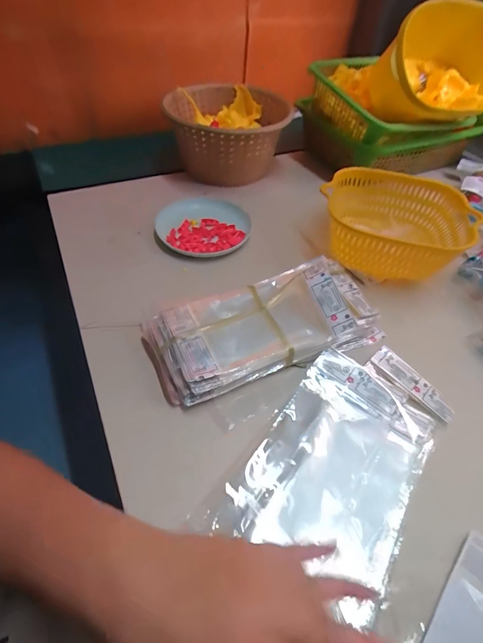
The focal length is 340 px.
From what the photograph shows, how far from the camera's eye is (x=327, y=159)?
80.5 cm

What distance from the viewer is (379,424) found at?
0.351 m

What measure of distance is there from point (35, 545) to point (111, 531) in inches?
1.91

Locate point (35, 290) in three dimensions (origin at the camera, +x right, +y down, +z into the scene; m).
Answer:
(-0.766, -0.116, 1.282)

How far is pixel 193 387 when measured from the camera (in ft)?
1.099

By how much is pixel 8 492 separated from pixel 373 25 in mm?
992

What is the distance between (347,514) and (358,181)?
47.0cm

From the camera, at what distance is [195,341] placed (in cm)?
36.9

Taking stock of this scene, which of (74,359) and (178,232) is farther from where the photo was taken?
(74,359)

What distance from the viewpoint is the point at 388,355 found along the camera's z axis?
392 mm

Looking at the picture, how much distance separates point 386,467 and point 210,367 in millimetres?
193

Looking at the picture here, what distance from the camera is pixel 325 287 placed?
403 mm

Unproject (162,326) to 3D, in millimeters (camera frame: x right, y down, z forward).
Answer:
(-86, 5, 377)

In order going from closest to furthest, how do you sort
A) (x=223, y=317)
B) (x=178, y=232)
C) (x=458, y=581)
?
1. (x=458, y=581)
2. (x=223, y=317)
3. (x=178, y=232)

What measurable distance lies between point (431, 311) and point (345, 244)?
0.178 meters

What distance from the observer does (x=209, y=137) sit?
1.781ft

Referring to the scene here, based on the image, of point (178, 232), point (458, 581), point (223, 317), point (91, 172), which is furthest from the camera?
point (91, 172)

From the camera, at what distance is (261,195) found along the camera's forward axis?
0.637m

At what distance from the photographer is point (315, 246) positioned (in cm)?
58.9

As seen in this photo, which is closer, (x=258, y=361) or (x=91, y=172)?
(x=258, y=361)

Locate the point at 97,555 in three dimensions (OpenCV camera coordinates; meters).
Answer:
(-0.085, 0.138, 0.203)

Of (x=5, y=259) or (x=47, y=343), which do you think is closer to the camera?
(x=5, y=259)

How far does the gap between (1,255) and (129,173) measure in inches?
29.68
